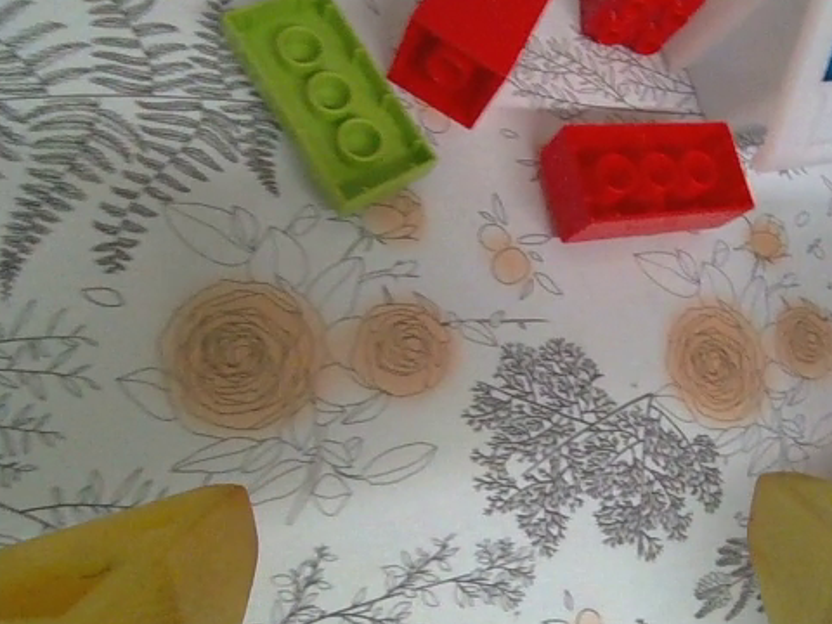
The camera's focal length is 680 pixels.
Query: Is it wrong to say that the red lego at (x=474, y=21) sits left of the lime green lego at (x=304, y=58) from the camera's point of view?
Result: yes
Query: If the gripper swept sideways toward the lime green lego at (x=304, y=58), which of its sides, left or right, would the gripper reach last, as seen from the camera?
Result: left
